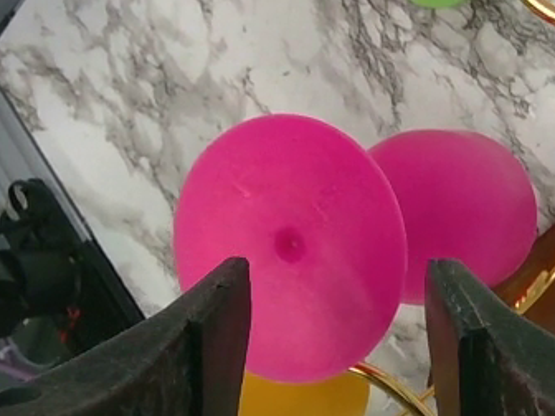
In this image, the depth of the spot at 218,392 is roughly 11.3 cm.
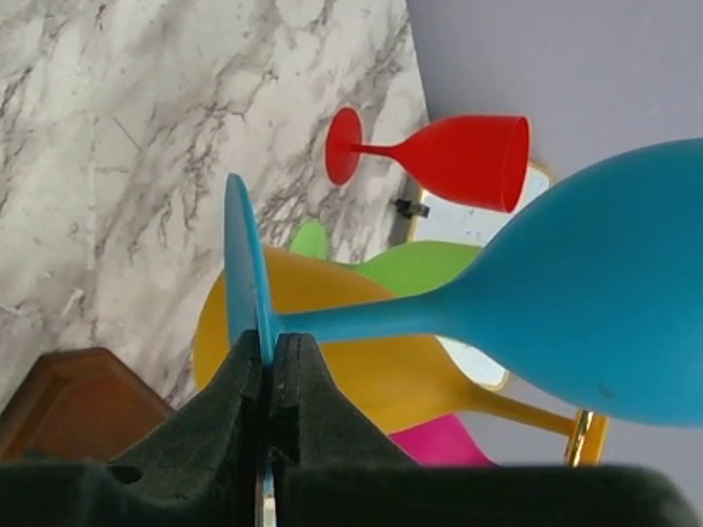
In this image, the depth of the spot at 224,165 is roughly 48.2 cm.
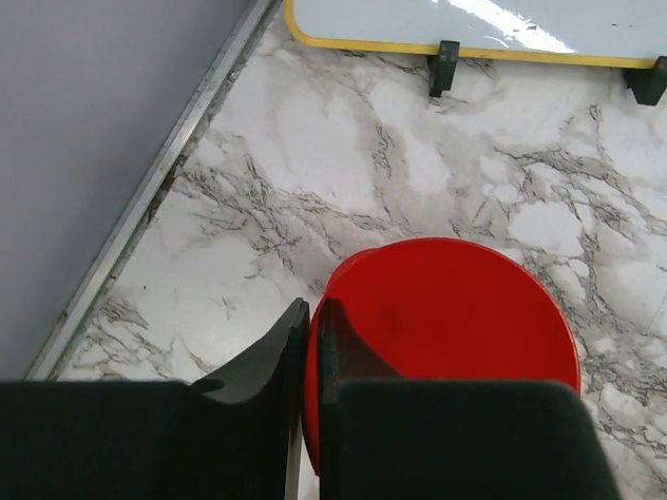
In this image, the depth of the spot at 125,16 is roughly 24.5 cm.
